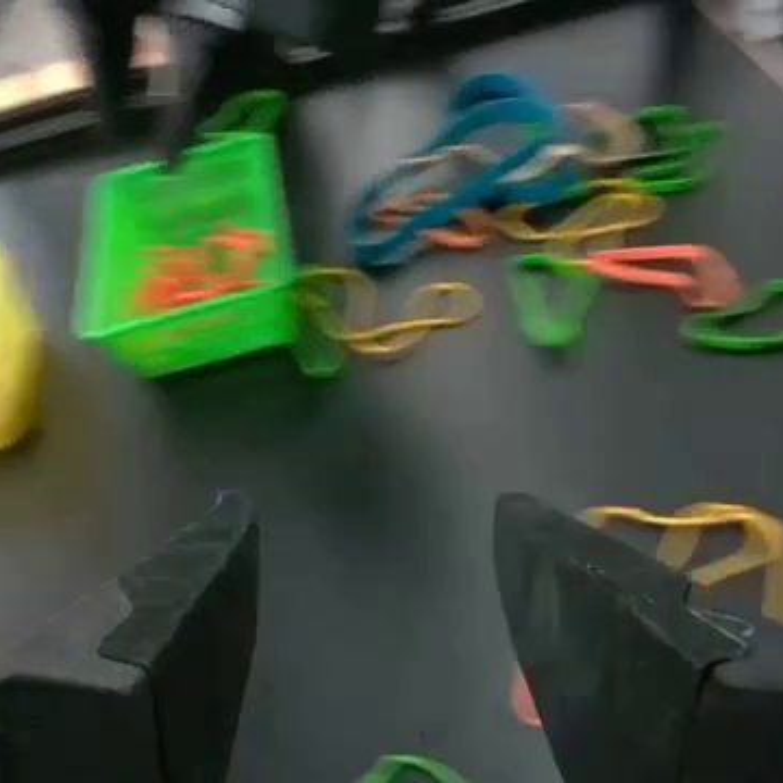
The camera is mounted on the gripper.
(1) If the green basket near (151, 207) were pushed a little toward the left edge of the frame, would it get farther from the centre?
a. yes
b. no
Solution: a
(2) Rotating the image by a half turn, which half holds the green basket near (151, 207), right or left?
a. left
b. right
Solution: b
